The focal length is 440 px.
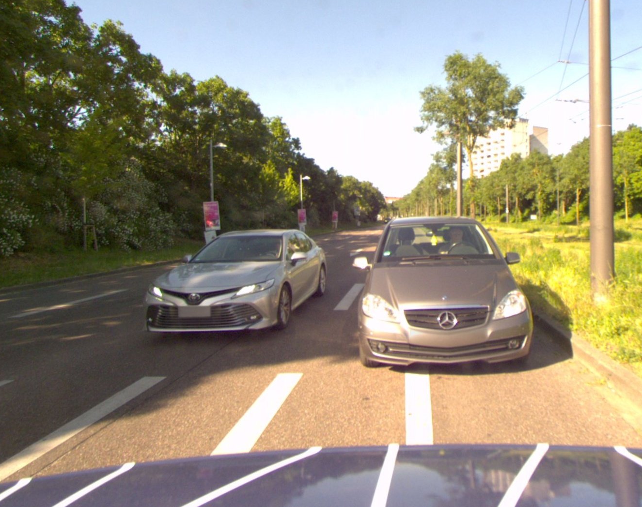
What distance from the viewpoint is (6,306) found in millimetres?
11446

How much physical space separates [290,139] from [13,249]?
42.7 meters

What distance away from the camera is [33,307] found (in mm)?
11027

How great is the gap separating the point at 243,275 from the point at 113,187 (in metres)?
16.2

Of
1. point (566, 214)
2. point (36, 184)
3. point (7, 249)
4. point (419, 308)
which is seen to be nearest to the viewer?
point (419, 308)

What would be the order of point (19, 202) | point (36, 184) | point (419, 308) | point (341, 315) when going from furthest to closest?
point (36, 184) > point (19, 202) > point (341, 315) > point (419, 308)

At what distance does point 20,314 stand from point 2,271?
7.59 meters

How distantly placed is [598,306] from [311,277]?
4953 millimetres

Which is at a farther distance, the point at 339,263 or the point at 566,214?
the point at 566,214

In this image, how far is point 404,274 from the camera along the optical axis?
491 cm

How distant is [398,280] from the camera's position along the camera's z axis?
4722 mm

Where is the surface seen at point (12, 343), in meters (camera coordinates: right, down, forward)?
(-4.54, 1.32, 7.72)

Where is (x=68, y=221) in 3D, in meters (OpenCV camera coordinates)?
(-11.02, -1.55, 22.09)

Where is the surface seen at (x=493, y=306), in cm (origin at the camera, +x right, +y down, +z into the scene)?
(173, 52, 415)

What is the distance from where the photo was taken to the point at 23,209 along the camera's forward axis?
18780 millimetres

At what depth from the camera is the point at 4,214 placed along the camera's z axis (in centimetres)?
1809

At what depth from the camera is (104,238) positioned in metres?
21.9

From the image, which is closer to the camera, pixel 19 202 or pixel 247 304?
pixel 247 304

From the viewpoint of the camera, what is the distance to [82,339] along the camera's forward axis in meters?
7.66

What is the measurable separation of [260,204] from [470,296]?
38.6m

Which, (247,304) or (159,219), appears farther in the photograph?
(159,219)

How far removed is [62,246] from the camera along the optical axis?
20.6 meters

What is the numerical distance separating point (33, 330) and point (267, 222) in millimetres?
34265
